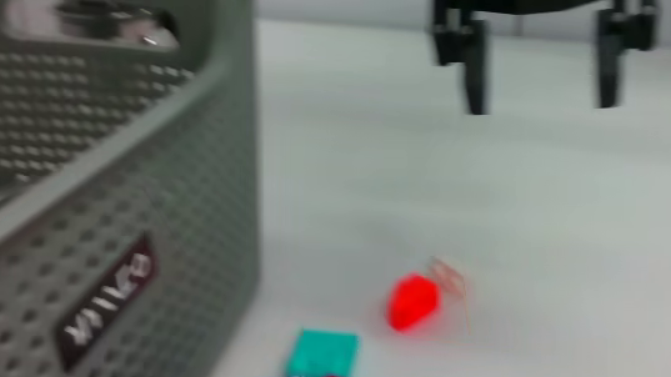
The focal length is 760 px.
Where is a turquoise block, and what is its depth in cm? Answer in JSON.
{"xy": [324, 352], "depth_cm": 37.5}
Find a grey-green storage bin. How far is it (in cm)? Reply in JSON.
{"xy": [121, 262], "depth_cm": 27.0}
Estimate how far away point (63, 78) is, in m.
0.450
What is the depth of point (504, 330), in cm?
40.6
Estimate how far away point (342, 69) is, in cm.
78.6
